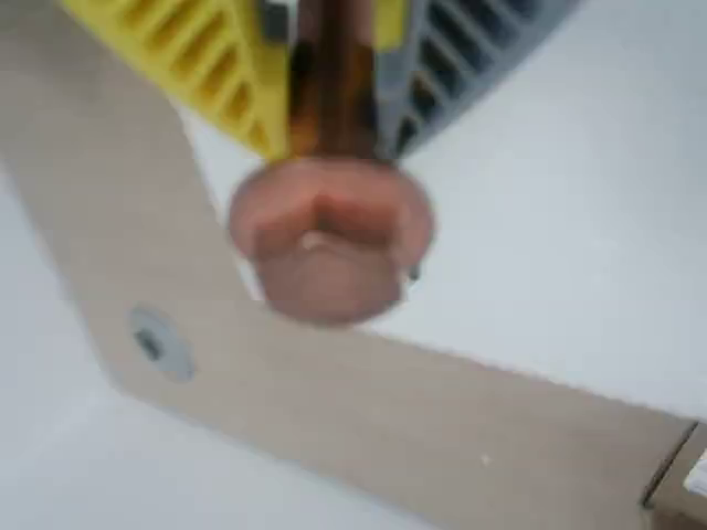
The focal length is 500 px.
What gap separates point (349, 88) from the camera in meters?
0.09

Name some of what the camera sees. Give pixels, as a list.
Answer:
- bolt [329,248]

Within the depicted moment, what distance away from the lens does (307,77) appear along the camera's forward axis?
0.307 feet

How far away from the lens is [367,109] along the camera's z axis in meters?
0.10
